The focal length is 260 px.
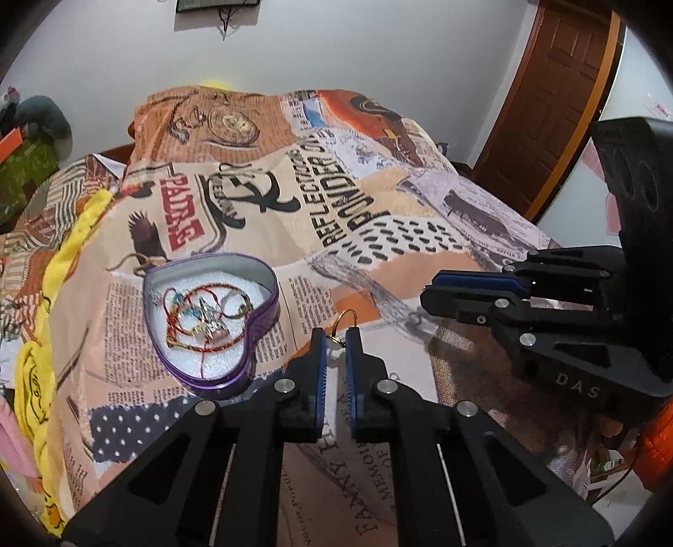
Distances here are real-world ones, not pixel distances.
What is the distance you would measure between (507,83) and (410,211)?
2226 mm

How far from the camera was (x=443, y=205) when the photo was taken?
1.058 ft

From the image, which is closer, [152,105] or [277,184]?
[277,184]

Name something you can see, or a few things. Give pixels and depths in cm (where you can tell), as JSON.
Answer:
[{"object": "gold ring", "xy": [346, 321]}, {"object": "printed bedspread", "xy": [379, 202], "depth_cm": 25.5}, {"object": "brown wooden door", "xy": [560, 97]}, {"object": "silver ring", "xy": [337, 341]}, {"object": "purple heart-shaped tin", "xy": [261, 333], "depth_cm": 17.4}]

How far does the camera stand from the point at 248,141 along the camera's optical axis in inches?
19.31

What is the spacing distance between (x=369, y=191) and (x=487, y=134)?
85.22 inches

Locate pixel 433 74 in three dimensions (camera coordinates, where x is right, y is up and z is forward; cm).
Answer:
(63.8, 131.0, 126.2)

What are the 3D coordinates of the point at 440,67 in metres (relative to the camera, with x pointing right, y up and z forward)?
(0.683, 1.361, 1.217)

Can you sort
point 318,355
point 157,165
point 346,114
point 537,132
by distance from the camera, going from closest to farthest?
point 318,355, point 157,165, point 346,114, point 537,132

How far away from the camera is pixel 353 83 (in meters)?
1.22

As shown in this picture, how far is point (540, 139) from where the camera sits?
125.8 cm

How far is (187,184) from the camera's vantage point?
0.27 meters

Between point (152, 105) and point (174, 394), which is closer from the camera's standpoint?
point (174, 394)

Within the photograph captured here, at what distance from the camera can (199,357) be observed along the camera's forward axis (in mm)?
134

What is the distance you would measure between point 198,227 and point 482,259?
28.5cm

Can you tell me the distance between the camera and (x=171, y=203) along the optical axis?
9.34 inches

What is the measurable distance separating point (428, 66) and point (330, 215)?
1.68 meters

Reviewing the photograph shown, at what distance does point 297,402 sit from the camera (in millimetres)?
75
